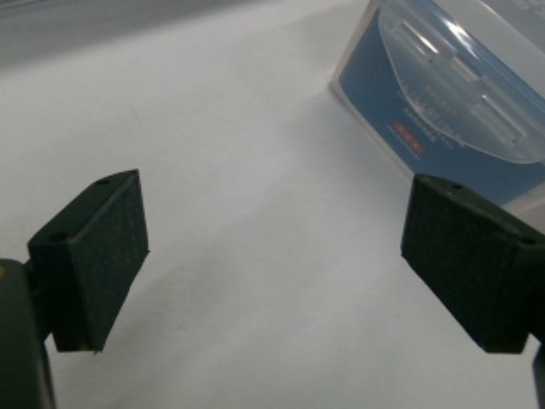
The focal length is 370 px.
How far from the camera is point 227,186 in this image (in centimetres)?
16.2

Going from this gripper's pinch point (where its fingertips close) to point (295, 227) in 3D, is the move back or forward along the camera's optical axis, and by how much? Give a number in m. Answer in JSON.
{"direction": "forward", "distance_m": 0.053}

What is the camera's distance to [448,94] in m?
0.152

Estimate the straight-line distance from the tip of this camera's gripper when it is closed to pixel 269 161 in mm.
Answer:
68

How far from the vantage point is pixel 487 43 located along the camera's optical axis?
0.453 feet

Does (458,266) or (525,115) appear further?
(525,115)

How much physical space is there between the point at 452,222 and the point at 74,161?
5.45 inches

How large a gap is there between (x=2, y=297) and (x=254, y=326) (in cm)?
9.1

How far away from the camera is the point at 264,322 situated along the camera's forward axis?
13.8cm

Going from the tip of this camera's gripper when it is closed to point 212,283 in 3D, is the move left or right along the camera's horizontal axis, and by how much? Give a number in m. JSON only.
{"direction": "left", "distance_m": 0.021}

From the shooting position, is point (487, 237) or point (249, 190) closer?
point (487, 237)

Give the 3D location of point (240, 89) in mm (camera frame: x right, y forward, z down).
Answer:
(-17, 192, -60)

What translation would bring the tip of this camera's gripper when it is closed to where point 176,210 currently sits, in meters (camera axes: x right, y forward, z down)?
(-0.038, 0.042, 0.007)

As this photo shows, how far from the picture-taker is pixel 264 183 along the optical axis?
0.550 feet

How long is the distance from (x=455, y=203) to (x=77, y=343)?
0.293ft

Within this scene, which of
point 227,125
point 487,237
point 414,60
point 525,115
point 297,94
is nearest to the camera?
point 487,237

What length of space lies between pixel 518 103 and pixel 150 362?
0.155 m

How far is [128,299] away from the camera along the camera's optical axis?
0.128 metres

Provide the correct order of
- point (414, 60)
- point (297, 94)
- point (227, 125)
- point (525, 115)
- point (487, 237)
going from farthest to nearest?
point (297, 94) → point (227, 125) → point (414, 60) → point (525, 115) → point (487, 237)

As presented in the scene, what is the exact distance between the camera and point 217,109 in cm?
18.1

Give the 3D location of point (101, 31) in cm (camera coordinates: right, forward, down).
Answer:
(-8.8, 18.5, -8.9)

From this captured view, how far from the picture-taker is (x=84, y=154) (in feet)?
0.492

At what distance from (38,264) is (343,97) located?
0.580 feet

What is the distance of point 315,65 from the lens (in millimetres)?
216

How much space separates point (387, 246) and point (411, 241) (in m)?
0.064

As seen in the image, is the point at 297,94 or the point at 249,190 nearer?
the point at 249,190

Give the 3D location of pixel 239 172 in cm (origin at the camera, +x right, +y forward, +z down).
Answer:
(-1.5, 16.7, -1.4)
